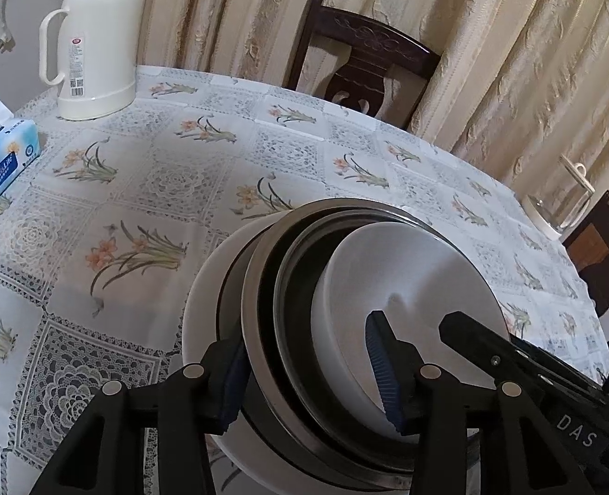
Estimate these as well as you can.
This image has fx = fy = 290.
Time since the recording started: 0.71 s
Prompt: Could you estimate how far the spot at [361, 87] is from the camera?
Response: 26.5 inches

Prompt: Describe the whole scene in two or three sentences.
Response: A stack of nested bowls, some metal and some pale, sits on a table covered with a patterned cloth, with black gripper fingers in front of it. A cream jug and part of a blue and white package are on the left side of the table. Behind the table are a dark wooden chair and beige curtains.

Prompt: dist the spot at [361, 87] to the spot at [91, 258]?
Response: 29.1 inches

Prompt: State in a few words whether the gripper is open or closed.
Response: It is open.

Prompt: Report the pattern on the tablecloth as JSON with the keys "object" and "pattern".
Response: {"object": "tablecloth", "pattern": "flowers with green leaves and lace-like squares"}

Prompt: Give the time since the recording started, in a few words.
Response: 0.71 s

Prompt: What's the camera's distance to the spot at [91, 258]?
Response: 6.5 inches

